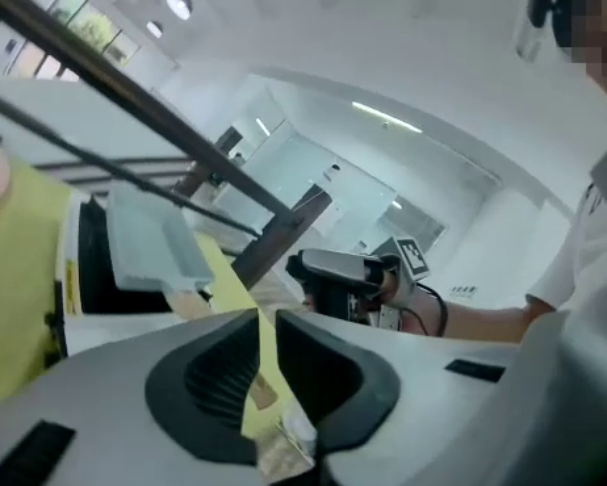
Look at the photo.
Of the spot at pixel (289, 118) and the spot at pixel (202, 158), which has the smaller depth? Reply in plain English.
Looks like the spot at pixel (202, 158).

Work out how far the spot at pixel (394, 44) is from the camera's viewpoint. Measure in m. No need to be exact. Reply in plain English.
Maybe 1.3 m.

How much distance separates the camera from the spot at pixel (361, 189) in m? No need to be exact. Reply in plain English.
Approximately 3.5 m.

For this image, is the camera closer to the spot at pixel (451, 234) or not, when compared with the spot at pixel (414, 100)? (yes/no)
No

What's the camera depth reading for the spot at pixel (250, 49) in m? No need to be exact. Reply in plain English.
The depth is 2.2 m.

